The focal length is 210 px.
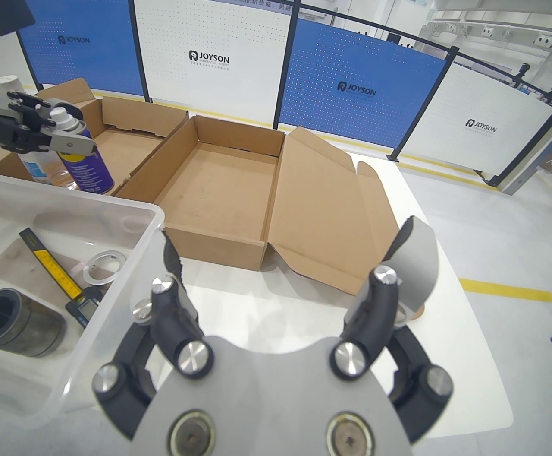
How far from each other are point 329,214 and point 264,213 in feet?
0.379

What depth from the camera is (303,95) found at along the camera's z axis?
6.920ft

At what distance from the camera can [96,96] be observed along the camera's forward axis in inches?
86.73

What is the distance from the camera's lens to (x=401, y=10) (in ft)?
7.219

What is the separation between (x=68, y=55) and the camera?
196.5cm

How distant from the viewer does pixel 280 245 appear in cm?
26.2

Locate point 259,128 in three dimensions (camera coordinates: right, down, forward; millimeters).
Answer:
(-35, -208, 471)

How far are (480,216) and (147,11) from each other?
3.640 meters

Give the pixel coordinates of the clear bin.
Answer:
(142, 216)

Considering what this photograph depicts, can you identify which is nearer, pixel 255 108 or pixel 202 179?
pixel 202 179

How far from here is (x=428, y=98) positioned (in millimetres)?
1950

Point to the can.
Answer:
[86, 159]

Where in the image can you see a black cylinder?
[26,320]

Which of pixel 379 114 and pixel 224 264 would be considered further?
pixel 379 114

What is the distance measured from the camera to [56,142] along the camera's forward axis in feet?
0.675

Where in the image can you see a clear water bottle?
(32,166)

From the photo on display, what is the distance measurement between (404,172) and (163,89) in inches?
109.26

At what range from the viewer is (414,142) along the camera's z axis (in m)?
2.277

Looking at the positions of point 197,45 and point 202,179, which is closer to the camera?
point 202,179

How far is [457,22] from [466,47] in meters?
0.313

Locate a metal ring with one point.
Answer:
(104, 264)

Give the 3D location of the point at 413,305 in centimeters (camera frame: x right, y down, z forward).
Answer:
(5.3, 3.3, 7.7)

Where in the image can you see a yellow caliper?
[52, 268]
